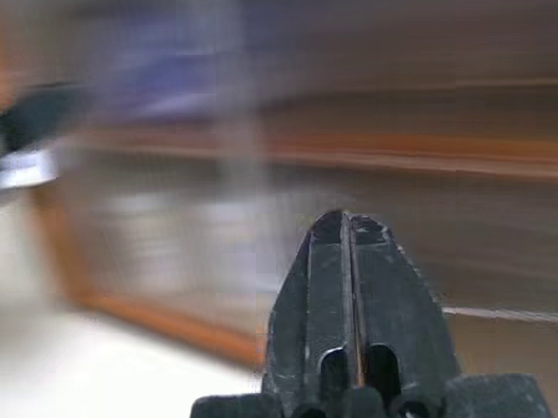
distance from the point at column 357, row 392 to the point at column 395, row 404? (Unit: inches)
My estimate is 0.2 inches.
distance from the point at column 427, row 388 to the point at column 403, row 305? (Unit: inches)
My estimate is 0.6 inches.
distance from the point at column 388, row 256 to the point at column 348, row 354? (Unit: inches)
My estimate is 0.9 inches.
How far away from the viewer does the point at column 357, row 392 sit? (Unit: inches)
About 2.4 inches from the camera.
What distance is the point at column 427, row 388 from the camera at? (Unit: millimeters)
About 64 millimeters.
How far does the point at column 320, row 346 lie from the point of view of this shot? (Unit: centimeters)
7.0 centimeters or so.
